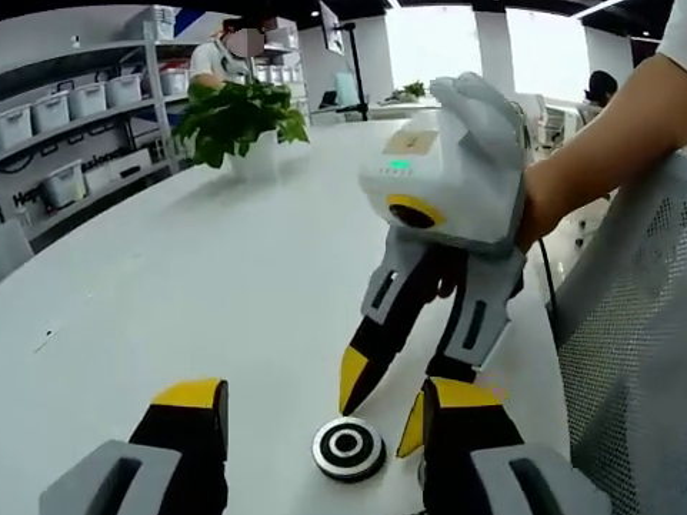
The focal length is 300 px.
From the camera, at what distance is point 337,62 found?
4.727 metres

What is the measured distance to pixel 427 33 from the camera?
4.218 metres

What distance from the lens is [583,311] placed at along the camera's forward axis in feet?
0.676

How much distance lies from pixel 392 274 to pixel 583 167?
0.542ft

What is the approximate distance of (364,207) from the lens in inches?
19.99

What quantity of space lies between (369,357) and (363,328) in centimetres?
1.9

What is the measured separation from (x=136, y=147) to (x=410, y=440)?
9.864ft

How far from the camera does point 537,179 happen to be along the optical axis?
176 mm

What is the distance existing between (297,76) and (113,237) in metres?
4.411

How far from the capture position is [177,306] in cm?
32.1

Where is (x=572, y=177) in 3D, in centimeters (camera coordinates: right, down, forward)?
(16.6, -5.6, 16.7)

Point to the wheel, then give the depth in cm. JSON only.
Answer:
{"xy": [350, 450], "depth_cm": 14.9}

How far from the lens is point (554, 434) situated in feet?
0.462

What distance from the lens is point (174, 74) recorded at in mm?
1985

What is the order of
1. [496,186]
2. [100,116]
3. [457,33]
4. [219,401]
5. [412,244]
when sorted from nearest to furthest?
[219,401], [496,186], [412,244], [100,116], [457,33]

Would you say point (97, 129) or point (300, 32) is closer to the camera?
point (97, 129)

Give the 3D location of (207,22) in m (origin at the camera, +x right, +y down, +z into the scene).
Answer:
(-1.737, -2.996, 2.696)

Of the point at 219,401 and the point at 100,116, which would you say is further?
the point at 100,116
